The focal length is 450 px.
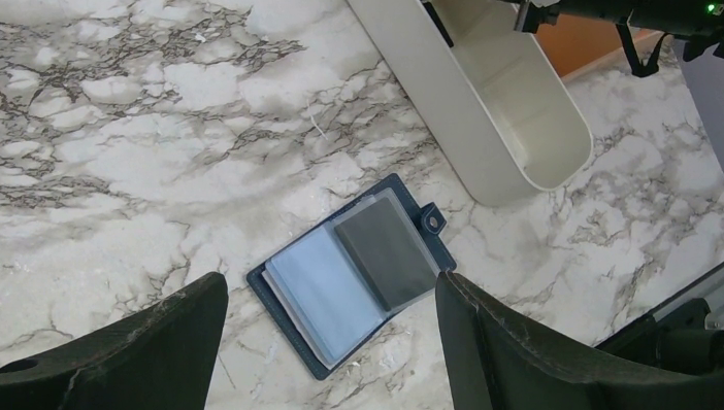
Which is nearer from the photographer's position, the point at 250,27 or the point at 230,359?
the point at 230,359

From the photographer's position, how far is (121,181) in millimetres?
324

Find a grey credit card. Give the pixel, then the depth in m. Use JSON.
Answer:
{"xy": [385, 250], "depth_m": 0.366}

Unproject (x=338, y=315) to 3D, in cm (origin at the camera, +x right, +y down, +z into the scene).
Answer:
(-1.9, 8.9, 35.6)

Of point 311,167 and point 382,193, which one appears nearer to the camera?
point 382,193

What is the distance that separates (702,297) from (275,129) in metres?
0.565

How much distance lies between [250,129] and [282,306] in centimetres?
14.8

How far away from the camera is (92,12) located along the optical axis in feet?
1.126

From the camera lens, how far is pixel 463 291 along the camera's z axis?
12.1 cm

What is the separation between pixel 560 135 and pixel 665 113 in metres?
0.284

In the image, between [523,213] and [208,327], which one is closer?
[208,327]

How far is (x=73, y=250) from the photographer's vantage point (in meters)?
0.302

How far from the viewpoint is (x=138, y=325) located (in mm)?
94

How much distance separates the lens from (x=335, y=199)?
0.389m

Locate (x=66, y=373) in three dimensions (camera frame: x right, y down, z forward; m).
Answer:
(-0.045, 0.025, 0.065)

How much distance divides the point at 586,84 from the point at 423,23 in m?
0.292

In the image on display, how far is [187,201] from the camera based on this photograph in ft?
1.114

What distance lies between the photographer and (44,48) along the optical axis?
1.064ft
